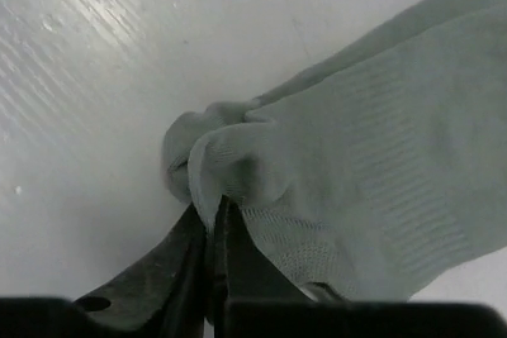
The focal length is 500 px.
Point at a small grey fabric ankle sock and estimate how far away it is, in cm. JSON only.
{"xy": [426, 148], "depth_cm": 16.7}
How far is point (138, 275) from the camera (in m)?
0.090
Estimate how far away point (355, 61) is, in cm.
16.1
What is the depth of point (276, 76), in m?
0.158
